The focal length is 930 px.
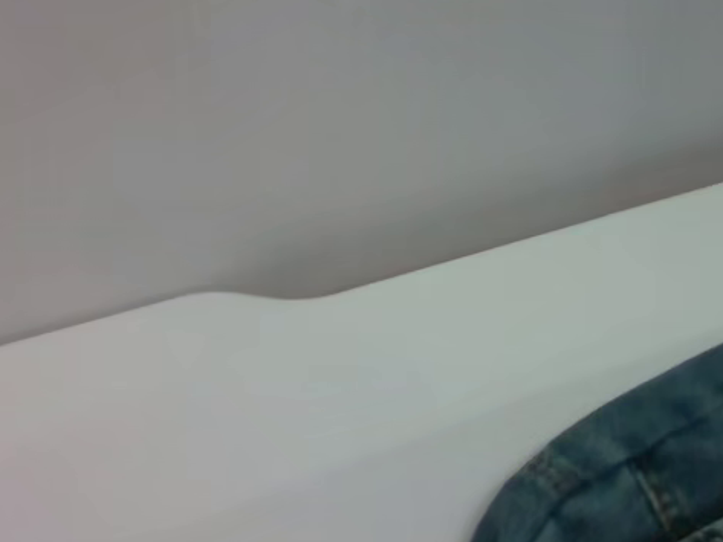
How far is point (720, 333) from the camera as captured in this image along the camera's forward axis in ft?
1.260

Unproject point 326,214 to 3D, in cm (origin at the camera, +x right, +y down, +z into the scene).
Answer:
(-1.6, -2.5, 41.2)

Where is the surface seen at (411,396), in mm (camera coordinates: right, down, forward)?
(20, 50, 372)

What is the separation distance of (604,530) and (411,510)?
67mm

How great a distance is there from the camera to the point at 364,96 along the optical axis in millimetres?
375

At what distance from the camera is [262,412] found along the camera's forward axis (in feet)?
1.218

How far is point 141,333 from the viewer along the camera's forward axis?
1.329 ft

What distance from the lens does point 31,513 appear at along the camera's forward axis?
0.347 m

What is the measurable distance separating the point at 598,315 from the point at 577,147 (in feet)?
0.294

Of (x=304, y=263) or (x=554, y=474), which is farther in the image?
(x=304, y=263)

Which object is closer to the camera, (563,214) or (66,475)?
(66,475)

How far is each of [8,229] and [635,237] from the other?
26.9 centimetres

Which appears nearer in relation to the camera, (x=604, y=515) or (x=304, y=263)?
(x=604, y=515)

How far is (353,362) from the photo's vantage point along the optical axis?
0.386 metres

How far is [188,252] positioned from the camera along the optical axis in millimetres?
399

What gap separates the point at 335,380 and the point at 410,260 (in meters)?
0.093

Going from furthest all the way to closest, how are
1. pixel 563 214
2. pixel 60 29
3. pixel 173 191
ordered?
pixel 563 214, pixel 173 191, pixel 60 29

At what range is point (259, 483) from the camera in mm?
348

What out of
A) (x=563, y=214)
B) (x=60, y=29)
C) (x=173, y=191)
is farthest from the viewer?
(x=563, y=214)

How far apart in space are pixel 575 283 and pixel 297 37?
6.43 inches

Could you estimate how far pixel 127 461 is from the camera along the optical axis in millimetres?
359

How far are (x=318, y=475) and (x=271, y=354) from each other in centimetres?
6.4

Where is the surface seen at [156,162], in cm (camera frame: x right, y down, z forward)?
(-7.9, -4.2, 36.3)
